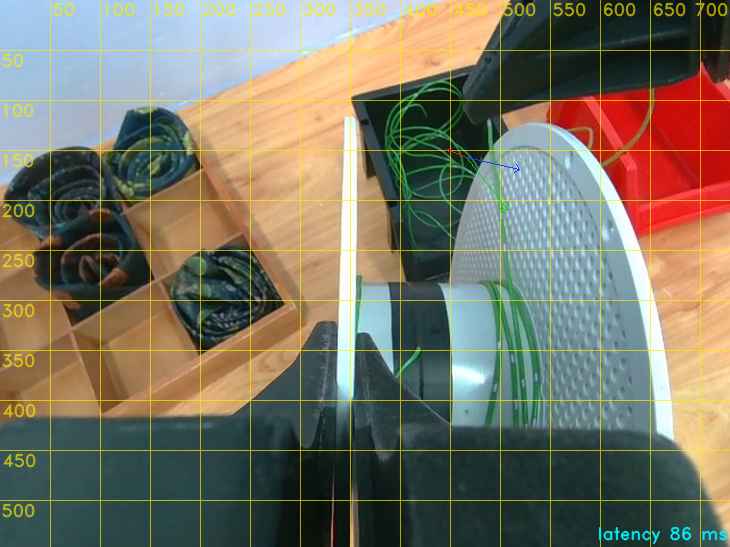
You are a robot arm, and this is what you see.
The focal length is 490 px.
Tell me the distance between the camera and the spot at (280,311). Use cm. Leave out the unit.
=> 39.9
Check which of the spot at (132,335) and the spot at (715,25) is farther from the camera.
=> spot at (132,335)
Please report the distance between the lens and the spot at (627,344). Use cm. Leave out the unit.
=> 11.1
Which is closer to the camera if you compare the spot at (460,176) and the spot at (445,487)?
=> spot at (445,487)
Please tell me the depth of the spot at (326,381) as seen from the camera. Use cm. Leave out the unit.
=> 9.9
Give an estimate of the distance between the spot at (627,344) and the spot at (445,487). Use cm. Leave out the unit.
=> 9.5
